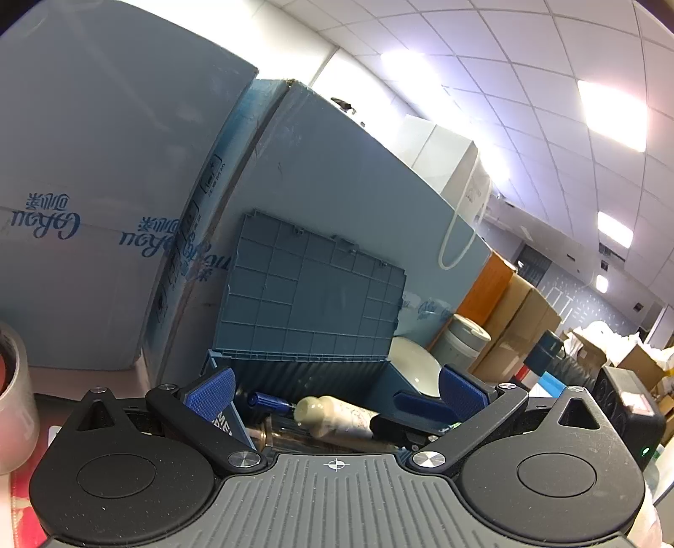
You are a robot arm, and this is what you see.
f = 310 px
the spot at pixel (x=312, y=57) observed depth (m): 3.176
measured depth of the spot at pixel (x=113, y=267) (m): 0.185
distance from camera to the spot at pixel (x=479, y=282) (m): 0.615
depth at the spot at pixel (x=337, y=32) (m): 2.818
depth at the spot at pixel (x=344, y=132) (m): 0.210
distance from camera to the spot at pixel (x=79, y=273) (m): 0.168
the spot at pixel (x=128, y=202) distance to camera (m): 0.169
